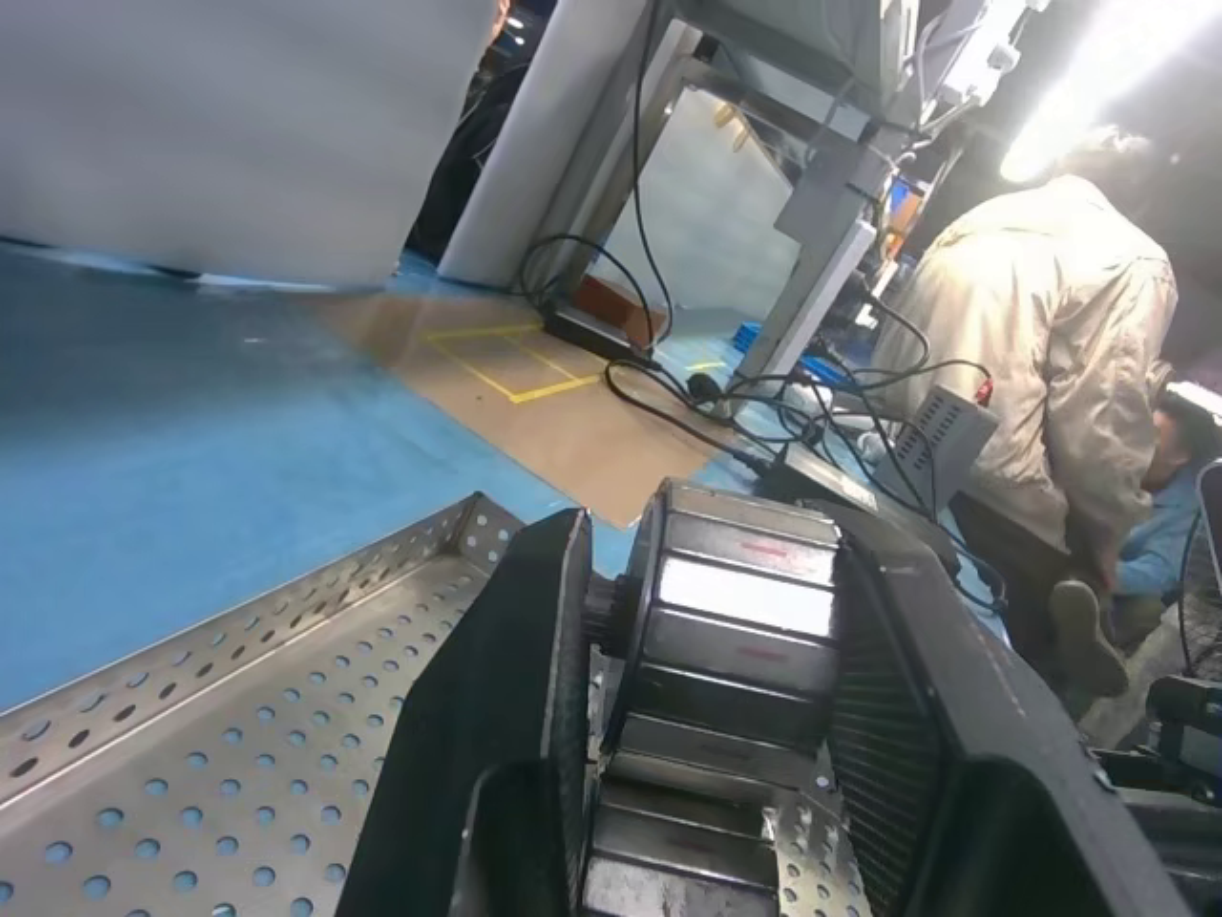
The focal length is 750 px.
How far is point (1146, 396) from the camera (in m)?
1.224
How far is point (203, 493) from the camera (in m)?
0.356
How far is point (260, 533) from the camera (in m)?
0.351
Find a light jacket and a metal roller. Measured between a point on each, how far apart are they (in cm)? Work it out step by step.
Light jacket: at (1051, 362), depth ≈ 127.5 cm
Metal roller: at (734, 593), depth ≈ 8.4 cm
Difference in the image plane ≈ 76.6 cm
Depth difference = 127.5 − 8.4 = 119.1 cm
Straight-line distance = √(difference in the image plane² + depth difference²) = √(76.6² + 119.1²) = 141.6 cm
